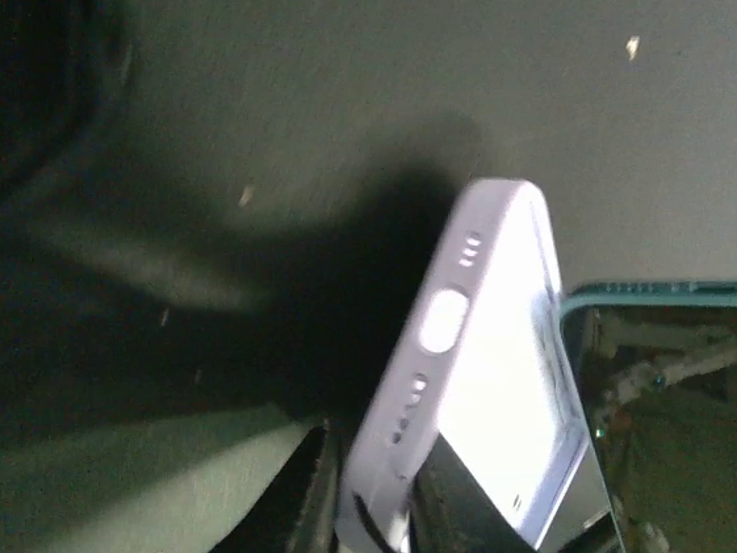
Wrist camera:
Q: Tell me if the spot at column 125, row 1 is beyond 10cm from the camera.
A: No
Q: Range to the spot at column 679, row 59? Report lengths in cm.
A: 16.2cm
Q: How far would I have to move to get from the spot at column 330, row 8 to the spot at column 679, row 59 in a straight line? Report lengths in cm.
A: 13.8cm
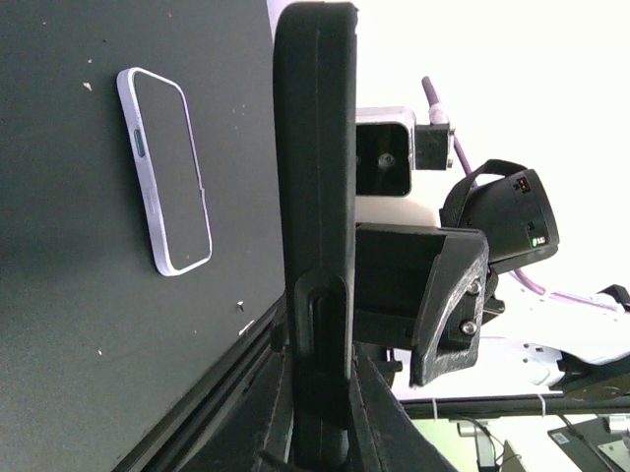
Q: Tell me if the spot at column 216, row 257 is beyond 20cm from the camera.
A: Yes
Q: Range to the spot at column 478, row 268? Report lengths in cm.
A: 17.7cm
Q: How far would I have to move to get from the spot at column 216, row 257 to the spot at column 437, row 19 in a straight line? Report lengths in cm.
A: 62.8cm
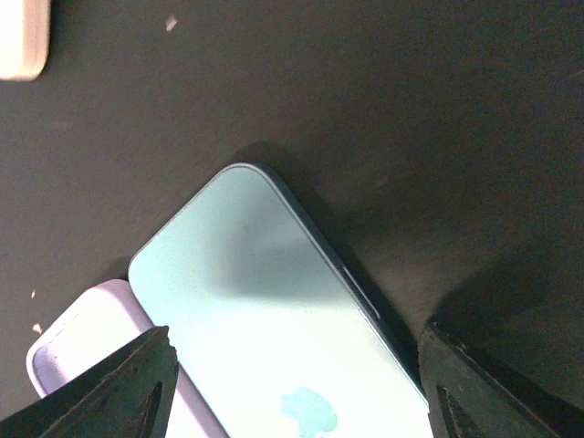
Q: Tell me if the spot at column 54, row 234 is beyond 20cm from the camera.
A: No
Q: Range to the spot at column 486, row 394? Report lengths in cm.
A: 6.3cm
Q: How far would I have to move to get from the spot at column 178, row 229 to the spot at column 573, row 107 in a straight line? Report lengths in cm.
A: 10.9cm
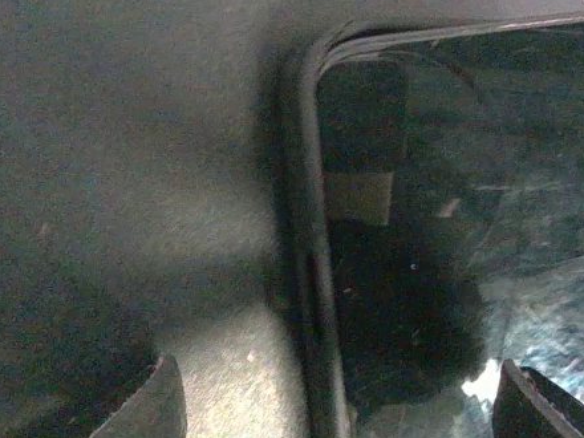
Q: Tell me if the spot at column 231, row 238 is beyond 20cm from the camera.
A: No
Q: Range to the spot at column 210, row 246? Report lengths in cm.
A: 10.0cm
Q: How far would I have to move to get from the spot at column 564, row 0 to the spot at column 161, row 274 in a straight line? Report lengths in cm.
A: 13.4cm
